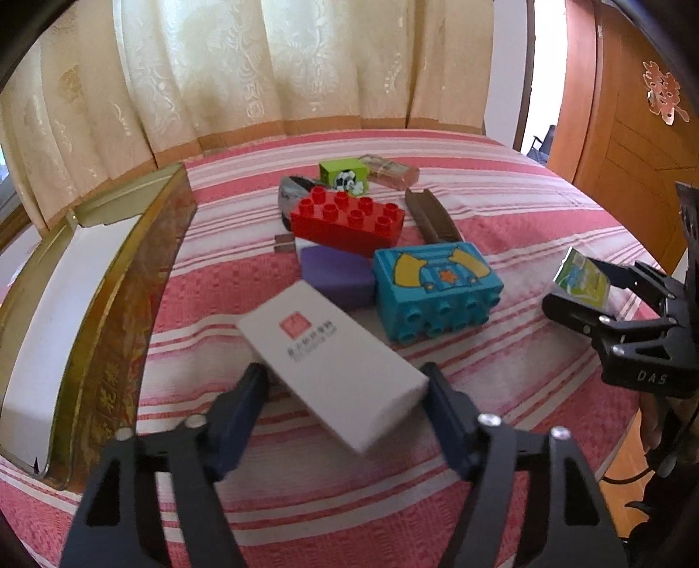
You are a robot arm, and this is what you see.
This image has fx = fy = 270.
By what amount is the spot at column 152, row 306 deeper than the spot at column 252, row 467 (millimeters)?
Answer:
approximately 52 mm
What's the depth to the spot at column 538, row 141 (millimeters)?
Answer:
approximately 2677 mm
what depth is the spot at column 358, row 346 at
Report lengths in millimeters.
Answer:
approximately 104 mm
How far is the spot at column 247, row 285 from me, looking through this camera (millimeters)?
Answer:
approximately 164 mm
In this picture, how far from the camera is the spot at column 541, row 133 (millimeters)?
Answer:
approximately 2574 mm
How far back from the lens is the spot at column 206, row 404 (millimeters)?
Answer:
approximately 109 mm
